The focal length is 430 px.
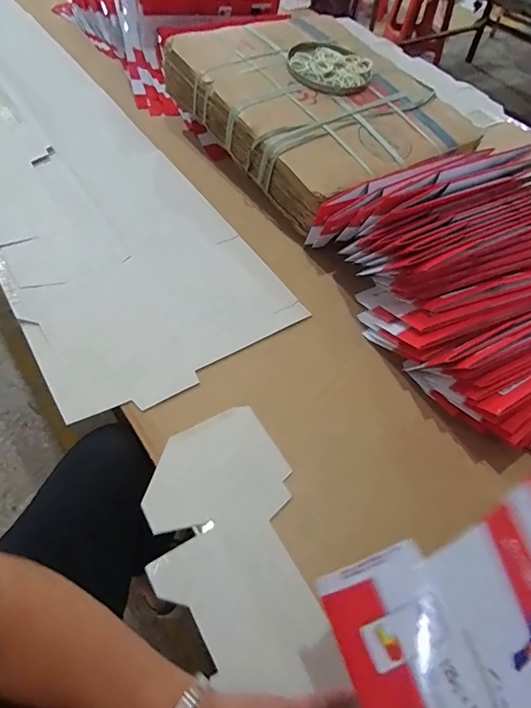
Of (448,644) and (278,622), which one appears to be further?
(278,622)

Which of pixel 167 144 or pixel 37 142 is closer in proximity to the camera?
pixel 37 142

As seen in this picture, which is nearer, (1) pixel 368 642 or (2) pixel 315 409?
(1) pixel 368 642

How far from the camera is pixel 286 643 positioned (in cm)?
42.6

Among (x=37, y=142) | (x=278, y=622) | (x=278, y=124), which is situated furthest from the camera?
(x=37, y=142)

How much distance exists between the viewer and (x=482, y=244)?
0.623 metres

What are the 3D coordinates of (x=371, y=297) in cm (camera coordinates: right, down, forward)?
(17.0, -8.9, 69.0)

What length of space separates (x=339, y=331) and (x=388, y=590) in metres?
0.409

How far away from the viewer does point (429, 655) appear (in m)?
0.327

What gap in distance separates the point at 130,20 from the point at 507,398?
3.763 ft

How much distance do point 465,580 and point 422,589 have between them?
0.126 ft

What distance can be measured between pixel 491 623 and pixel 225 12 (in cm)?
125.0

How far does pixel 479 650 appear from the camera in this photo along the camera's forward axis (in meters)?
0.339

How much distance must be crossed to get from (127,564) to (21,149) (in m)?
0.766

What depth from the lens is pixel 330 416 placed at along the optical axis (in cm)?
67.0

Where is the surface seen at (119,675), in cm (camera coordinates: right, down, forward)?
(-11.0, 24.3, 32.6)

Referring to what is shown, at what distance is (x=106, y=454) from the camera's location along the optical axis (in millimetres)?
528

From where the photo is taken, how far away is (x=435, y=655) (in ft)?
1.082

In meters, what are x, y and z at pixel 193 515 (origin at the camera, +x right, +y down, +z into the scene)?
(-0.081, 0.184, 0.490)

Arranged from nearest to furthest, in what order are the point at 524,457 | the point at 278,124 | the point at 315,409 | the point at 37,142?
the point at 524,457 < the point at 315,409 < the point at 278,124 < the point at 37,142

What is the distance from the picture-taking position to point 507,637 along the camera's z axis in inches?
13.82

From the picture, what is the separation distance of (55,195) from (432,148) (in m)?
0.701

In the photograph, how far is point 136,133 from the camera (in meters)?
0.901
